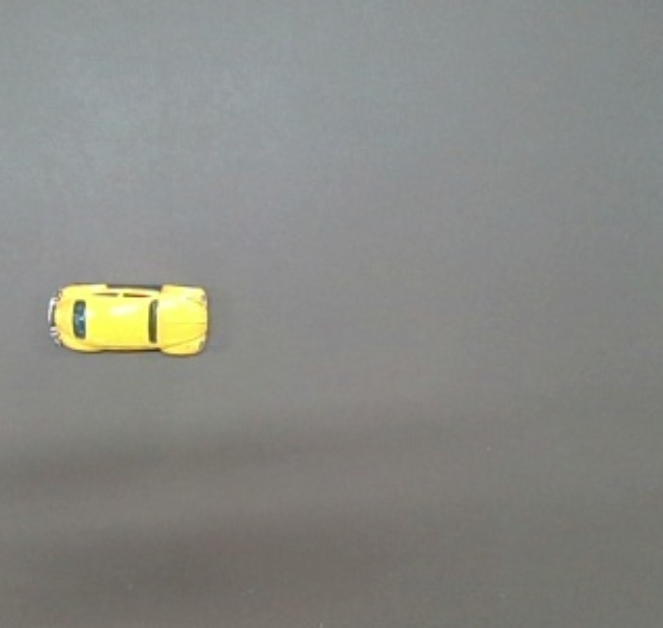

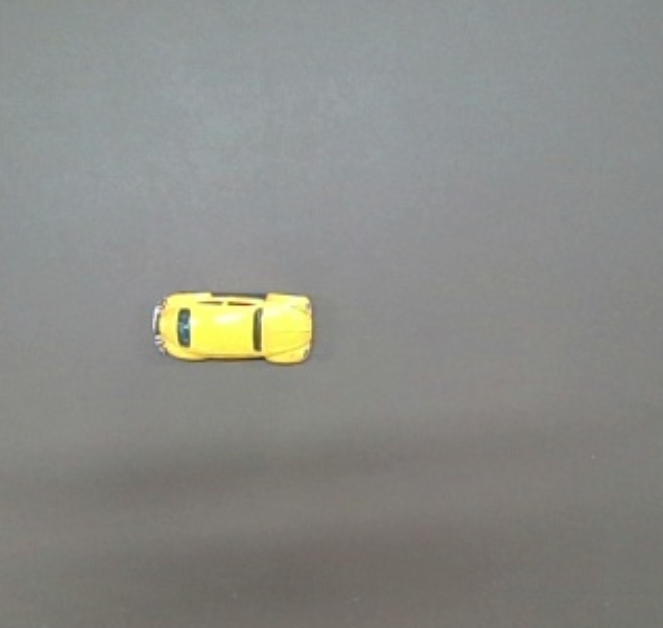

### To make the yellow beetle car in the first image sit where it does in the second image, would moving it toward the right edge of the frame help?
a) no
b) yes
b) yes

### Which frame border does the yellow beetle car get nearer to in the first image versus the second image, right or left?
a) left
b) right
a) left

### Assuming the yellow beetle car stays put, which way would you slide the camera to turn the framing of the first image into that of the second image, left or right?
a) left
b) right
a) left

